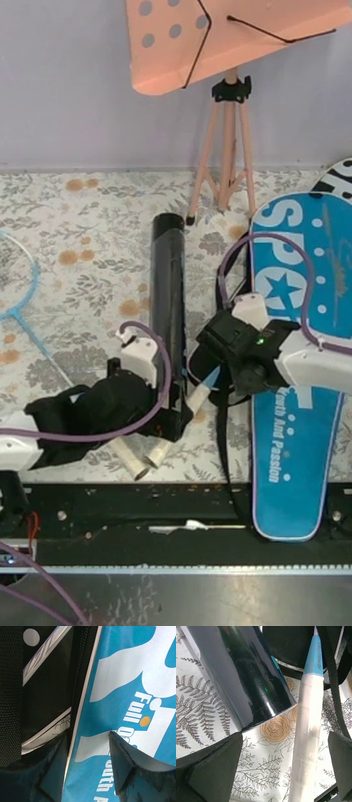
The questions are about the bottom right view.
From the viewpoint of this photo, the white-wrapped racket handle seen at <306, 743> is 149 mm away.
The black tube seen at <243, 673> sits 137 mm from the camera.
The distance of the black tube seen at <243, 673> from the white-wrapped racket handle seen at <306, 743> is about 86 mm.
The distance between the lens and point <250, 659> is 137 mm.
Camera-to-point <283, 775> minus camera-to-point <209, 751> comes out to 102 mm.
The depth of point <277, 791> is 198 mm.
